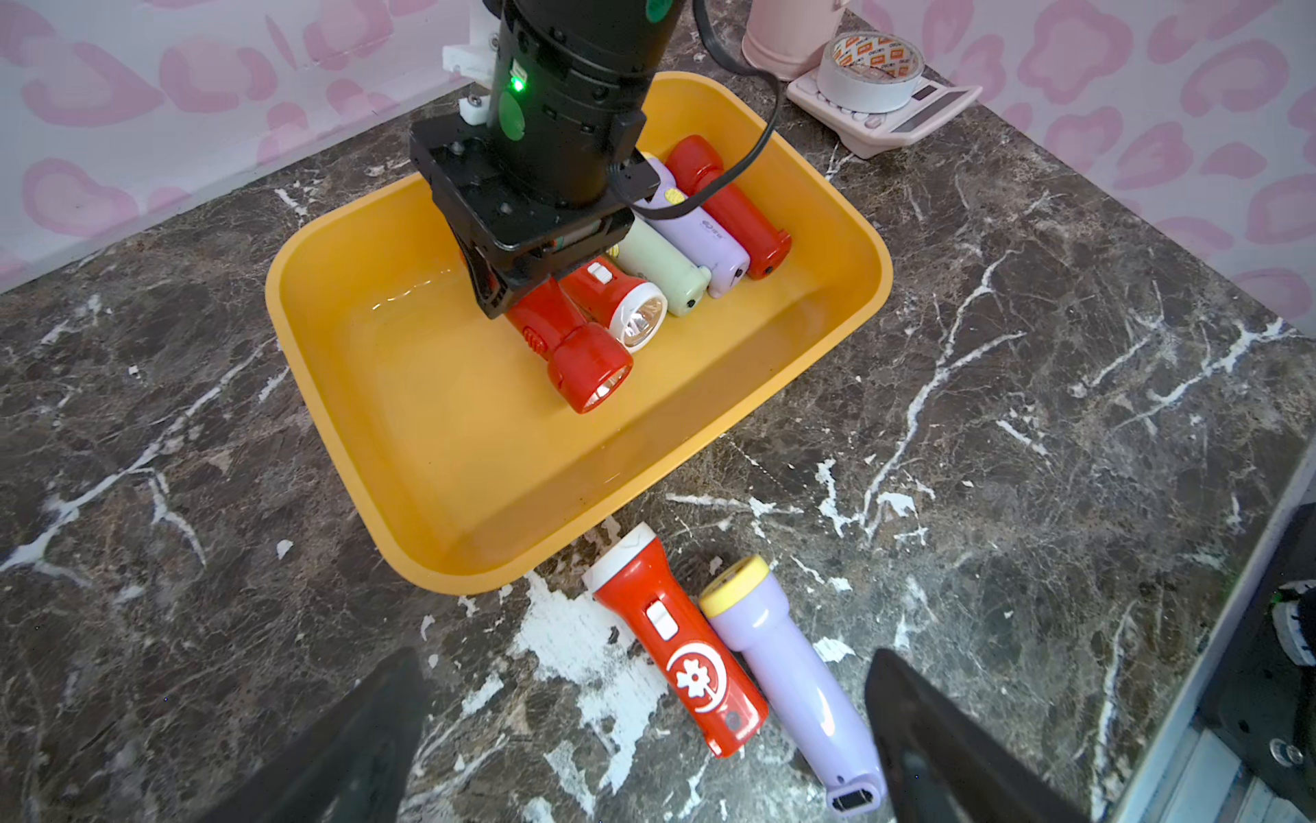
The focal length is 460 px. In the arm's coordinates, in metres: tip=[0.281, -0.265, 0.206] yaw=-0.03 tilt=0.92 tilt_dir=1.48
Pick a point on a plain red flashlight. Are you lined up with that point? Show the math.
Plain red flashlight: pixel (577, 358)
Going straight down, the gripper lands at: (621, 652)
Gap right in the image ≈ -0.030 m
Gap up in the image ≈ 0.143 m
Image right, in the arm's axes = (cos(yaw), sin(yaw)) = (cos(-0.03), sin(-0.03)) = (1.000, -0.030)
Image up, in the arm's axes = (-sin(yaw), cos(yaw)) = (0.030, 1.000)
Move = gap right × image right + gap up × image up = -0.030 × (1.000, -0.030) + 0.143 × (0.030, 1.000) = (-0.026, 0.144) m
New position = tip + move = (0.281, -0.265) + (-0.026, 0.144) = (0.255, -0.121) m
Distance to move = √((-0.026)² + 0.144²) = 0.146 m
Lined up (within 0.02 m)? 0.146 ≥ 0.02, so no
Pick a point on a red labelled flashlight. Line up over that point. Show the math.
Red labelled flashlight: pixel (676, 642)
Going straight down, the gripper lands at: (621, 652)
Gap right in the image ≈ 0.028 m
Gap up in the image ≈ 0.005 m
Image right, in the arm's axes = (cos(yaw), sin(yaw)) = (cos(-0.03), sin(-0.03)) = (1.000, -0.030)
Image up, in the arm's axes = (-sin(yaw), cos(yaw)) = (0.030, 1.000)
Move = gap right × image right + gap up × image up = 0.028 × (1.000, -0.030) + 0.005 × (0.030, 1.000) = (0.028, 0.004) m
New position = tip + move = (0.281, -0.265) + (0.028, 0.004) = (0.309, -0.261) m
Distance to move = √(0.028² + 0.004²) = 0.028 m
Already lined up (within 0.02 m)? 0.028 ≥ 0.02, so no
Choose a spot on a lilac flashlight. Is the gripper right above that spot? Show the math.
Lilac flashlight: pixel (796, 670)
Going straight down, the gripper lands at: (621, 652)
Gap right in the image ≈ 0.092 m
Gap up in the image ≈ -0.008 m
Image right, in the arm's axes = (cos(yaw), sin(yaw)) = (cos(-0.03), sin(-0.03)) = (1.000, -0.030)
Image up, in the arm's axes = (-sin(yaw), cos(yaw)) = (0.030, 1.000)
Move = gap right × image right + gap up × image up = 0.092 × (1.000, -0.030) + (-0.008) × (0.030, 1.000) = (0.092, -0.011) m
New position = tip + move = (0.281, -0.265) + (0.092, -0.011) = (0.373, -0.276) m
Distance to move = √(0.092² + (-0.011)²) = 0.093 m
Lined up (within 0.02 m)? 0.093 ≥ 0.02, so no
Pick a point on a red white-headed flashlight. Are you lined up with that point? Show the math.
Red white-headed flashlight: pixel (618, 300)
Going straight down, the gripper lands at: (621, 652)
Gap right in the image ≈ -0.007 m
Gap up in the image ≈ 0.195 m
Image right, in the arm's axes = (cos(yaw), sin(yaw)) = (cos(-0.03), sin(-0.03)) = (1.000, -0.030)
Image up, in the arm's axes = (-sin(yaw), cos(yaw)) = (0.030, 1.000)
Move = gap right × image right + gap up × image up = -0.007 × (1.000, -0.030) + 0.195 × (0.030, 1.000) = (-0.001, 0.195) m
New position = tip + move = (0.281, -0.265) + (-0.001, 0.195) = (0.280, -0.070) m
Distance to move = √((-0.001)² + 0.195²) = 0.195 m
Lined up (within 0.02 m)? 0.195 ≥ 0.02, so no
